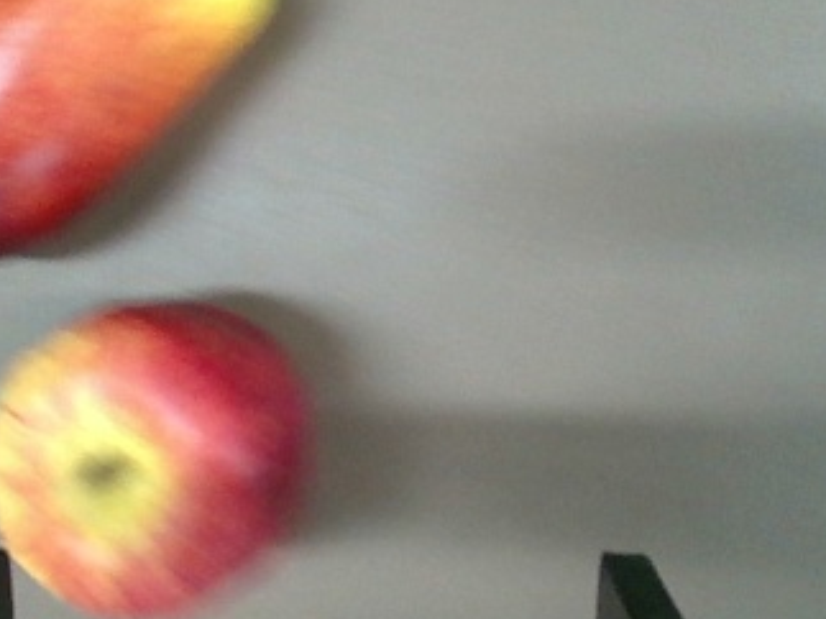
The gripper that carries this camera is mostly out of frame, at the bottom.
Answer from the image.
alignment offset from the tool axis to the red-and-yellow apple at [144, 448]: Left 36 millimeters / up 13 millimeters
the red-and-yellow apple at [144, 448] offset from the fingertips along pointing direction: 44 millimeters
